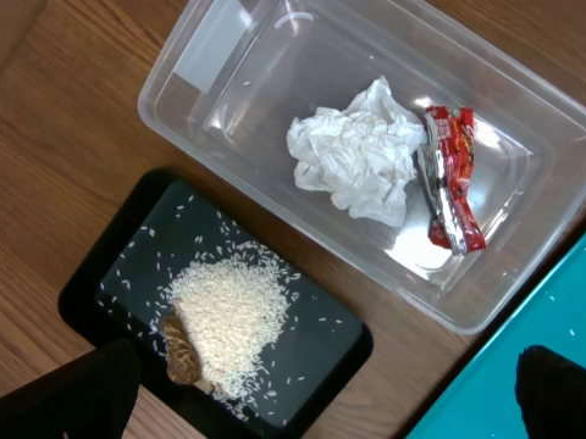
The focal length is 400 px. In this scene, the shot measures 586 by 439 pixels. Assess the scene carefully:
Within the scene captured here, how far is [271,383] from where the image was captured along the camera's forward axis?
1.367 ft

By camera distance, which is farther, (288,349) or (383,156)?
(288,349)

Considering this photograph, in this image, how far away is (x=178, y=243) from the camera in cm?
42.6

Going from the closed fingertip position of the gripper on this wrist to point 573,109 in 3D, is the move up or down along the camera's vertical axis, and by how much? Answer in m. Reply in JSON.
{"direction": "up", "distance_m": 0.113}

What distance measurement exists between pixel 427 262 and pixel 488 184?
0.316 ft

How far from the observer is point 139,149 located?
432 millimetres

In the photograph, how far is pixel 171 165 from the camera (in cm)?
42.7

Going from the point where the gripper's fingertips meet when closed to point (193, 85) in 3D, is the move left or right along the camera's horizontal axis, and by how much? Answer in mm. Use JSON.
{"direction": "left", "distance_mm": 95}

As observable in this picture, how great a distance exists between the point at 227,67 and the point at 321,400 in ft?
1.12

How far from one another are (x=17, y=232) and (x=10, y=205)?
1.20 inches

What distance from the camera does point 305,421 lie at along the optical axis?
40.2cm

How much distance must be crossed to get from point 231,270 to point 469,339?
251 millimetres

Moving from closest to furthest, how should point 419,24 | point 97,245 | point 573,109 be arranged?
point 573,109, point 419,24, point 97,245

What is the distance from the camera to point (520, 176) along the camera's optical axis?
36.2 centimetres

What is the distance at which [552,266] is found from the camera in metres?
0.36

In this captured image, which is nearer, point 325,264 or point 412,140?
point 412,140

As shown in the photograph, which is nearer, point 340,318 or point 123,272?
point 340,318

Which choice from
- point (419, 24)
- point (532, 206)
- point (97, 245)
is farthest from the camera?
point (97, 245)

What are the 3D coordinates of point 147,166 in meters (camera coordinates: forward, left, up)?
(0.432, 0.152, 0.056)

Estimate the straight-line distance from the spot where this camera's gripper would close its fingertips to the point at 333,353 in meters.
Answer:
0.33

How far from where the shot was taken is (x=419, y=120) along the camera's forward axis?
1.148ft

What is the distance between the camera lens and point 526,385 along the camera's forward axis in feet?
0.28

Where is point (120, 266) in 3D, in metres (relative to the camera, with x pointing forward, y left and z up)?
(0.437, 0.182, -0.050)

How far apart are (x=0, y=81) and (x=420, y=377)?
1.787ft

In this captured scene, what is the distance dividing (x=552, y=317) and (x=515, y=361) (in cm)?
5.6

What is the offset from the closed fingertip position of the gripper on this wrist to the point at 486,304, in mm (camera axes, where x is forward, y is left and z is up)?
(196, -140, -31)

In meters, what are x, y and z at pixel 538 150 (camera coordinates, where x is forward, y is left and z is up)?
(0.354, -0.233, 0.065)
